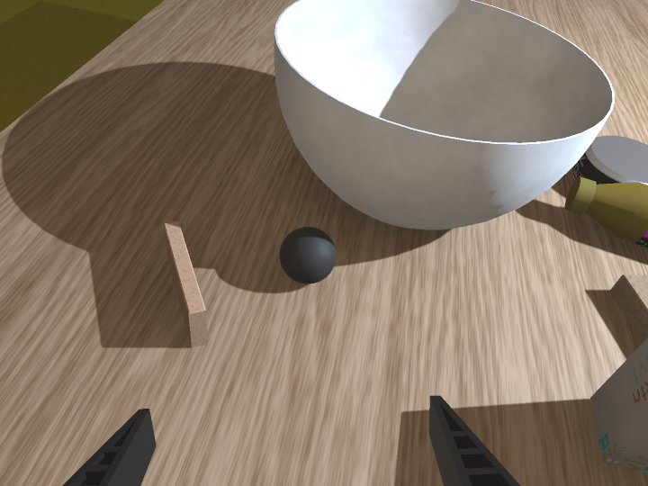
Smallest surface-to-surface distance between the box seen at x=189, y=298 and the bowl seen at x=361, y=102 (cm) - 10.0 centimetres
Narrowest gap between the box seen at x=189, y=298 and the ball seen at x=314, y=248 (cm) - 6.0 centimetres
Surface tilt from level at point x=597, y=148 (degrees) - 1 degree
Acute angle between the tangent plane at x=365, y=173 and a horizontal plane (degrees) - 75 degrees
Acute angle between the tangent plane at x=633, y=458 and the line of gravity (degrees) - 0 degrees
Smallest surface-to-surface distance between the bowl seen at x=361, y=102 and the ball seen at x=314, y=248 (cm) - 3.2 centimetres
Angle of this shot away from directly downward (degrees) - 46 degrees
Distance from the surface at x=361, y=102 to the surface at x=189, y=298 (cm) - 28.4 centimetres
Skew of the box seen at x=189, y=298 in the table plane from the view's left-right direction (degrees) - 68 degrees
